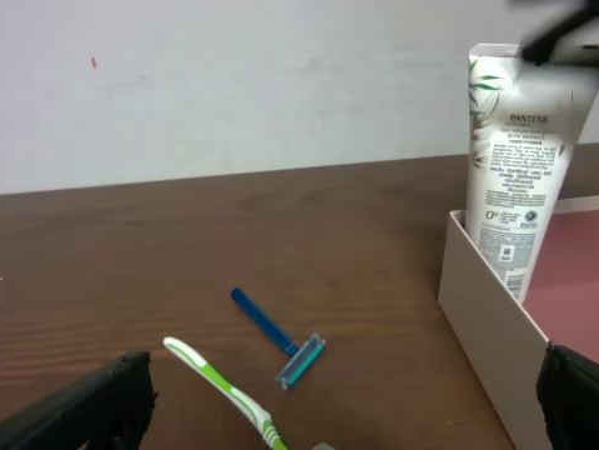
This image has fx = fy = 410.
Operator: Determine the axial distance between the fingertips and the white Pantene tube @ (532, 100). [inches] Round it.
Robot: 6
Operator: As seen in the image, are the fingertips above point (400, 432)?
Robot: yes
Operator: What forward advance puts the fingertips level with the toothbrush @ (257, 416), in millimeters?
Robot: 107
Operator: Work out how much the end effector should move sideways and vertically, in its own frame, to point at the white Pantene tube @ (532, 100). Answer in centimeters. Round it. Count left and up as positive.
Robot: [-11, 4]
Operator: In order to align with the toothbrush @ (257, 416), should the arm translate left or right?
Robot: left
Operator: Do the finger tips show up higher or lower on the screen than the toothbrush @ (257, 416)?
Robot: higher
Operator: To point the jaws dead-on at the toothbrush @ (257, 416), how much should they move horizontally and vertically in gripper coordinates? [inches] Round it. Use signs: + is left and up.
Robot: [2, -6]
